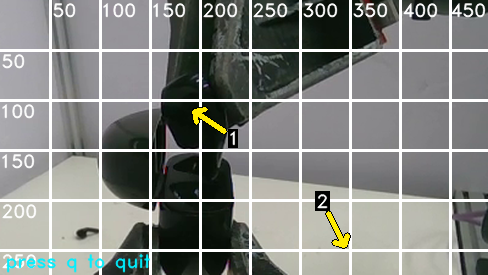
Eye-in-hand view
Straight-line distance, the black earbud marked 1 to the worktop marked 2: 54.9 centimetres.
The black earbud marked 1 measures 1.6 centimetres across.
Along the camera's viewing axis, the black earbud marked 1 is 12.3 centimetres out.
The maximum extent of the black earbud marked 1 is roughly 2.4 centimetres.
